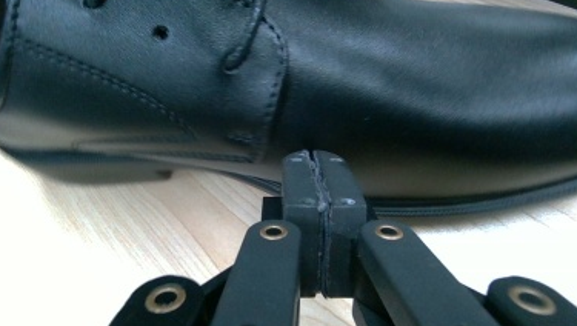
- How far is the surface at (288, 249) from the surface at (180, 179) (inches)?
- Looks like 4.8 inches.
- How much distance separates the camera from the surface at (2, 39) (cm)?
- I'd say 8.5 centimeters.
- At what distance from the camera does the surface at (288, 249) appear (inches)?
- I'd say 2.5 inches.
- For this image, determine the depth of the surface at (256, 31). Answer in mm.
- Somewhere near 91 millimeters.
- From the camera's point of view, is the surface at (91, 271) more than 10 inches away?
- nope
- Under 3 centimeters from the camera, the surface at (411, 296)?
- nope
